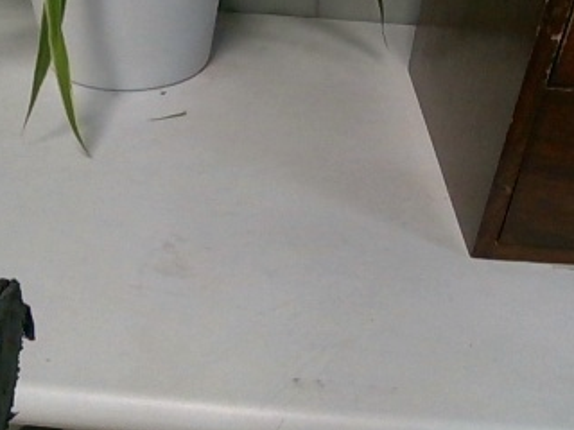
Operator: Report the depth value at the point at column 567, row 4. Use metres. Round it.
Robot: 0.33
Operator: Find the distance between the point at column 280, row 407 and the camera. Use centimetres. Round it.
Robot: 33
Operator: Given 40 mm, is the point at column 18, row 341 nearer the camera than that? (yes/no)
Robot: no
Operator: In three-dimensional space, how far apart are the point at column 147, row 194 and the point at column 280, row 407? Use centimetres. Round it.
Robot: 18
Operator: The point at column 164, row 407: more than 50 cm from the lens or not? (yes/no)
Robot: no
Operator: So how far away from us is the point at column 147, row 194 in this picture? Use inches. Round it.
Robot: 18
